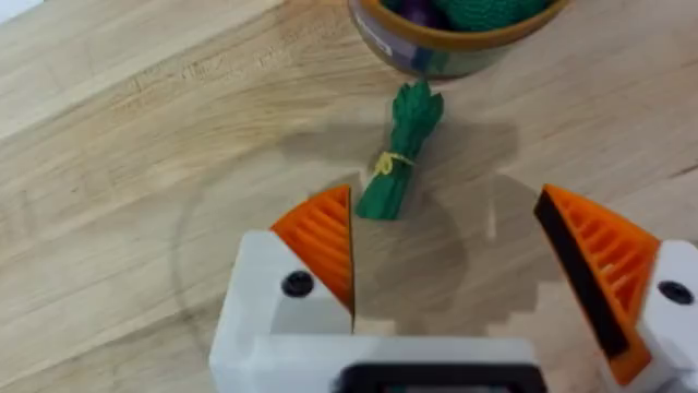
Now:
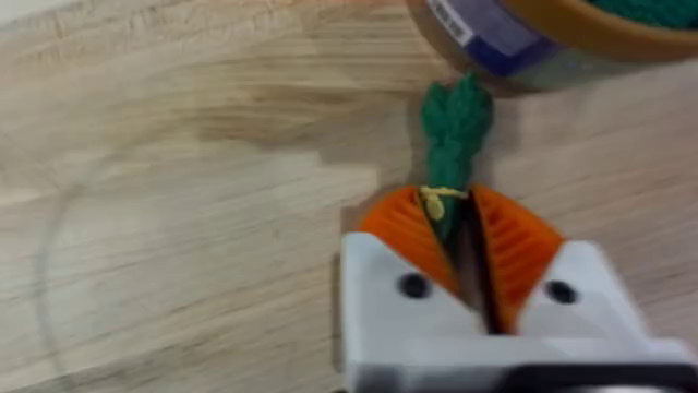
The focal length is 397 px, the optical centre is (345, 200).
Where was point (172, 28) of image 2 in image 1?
[209, 75]
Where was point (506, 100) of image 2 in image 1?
[438, 86]
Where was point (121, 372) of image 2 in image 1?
[202, 306]
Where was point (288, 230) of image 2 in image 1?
[300, 197]
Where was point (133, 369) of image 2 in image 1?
[210, 303]
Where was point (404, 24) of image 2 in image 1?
[359, 46]
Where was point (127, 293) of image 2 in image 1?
[200, 252]
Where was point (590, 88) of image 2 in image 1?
[498, 68]
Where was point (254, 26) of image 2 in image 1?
[261, 64]
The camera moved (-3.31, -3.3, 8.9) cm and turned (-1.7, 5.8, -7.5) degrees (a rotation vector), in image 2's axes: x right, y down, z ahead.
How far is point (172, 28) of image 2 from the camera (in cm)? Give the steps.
In image 1: (209, 75)
Lens distortion: small
With the camera's turn undone = (209, 75) rotated by (1.7, -5.8, 7.5) degrees = (180, 36)
Shift in x = 180 - 172 = 8 px, too small to triangulate
Estimated depth ≈ 20.1 cm
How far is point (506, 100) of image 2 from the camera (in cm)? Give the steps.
In image 1: (438, 86)
Lens distortion: small
With the camera's turn undone = (438, 86) rotated by (1.7, -5.8, 7.5) degrees = (412, 86)
Shift in x = 412 - 506 = -94 px
Pixels from centre = 412 - 345 = 67 px
Depth = (focal length × move right - pixels from centre × move ahead) / shift = (397 × (-3.31) - 67 × 8.9) / (-94) = (-1314.07 - 596.3) / (-94) = -1910.37 / (-94) = 20.3 cm
